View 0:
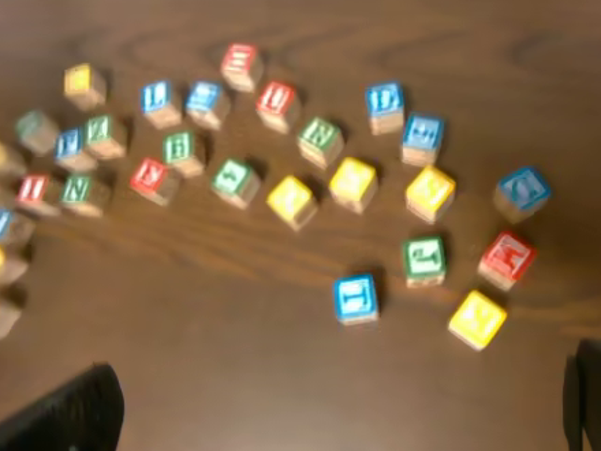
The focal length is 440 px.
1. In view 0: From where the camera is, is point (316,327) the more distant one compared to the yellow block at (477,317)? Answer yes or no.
Yes.
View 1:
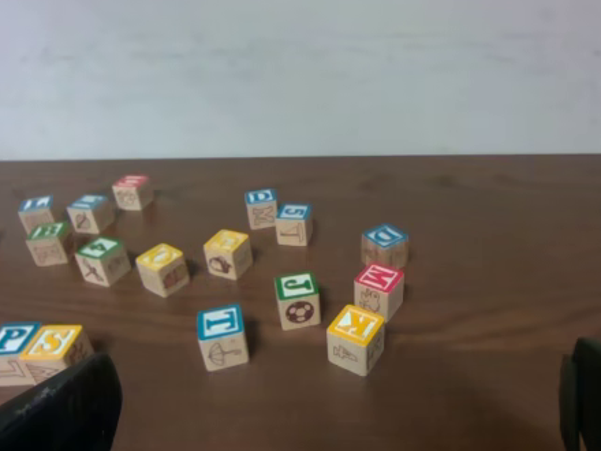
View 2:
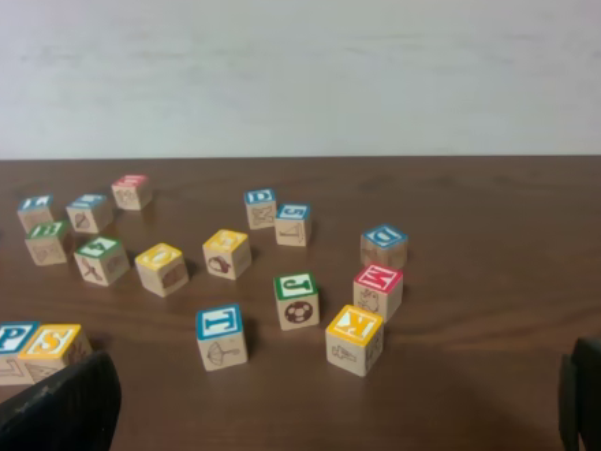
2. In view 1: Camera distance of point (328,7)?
Roughly 52.9 cm.
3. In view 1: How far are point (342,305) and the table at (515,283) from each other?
Roughly 15.0 cm.
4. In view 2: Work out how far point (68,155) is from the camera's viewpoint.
Roughly 67.6 cm.
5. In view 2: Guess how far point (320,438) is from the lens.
Roughly 26.2 cm.
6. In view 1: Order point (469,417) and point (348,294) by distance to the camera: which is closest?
Point (469,417).
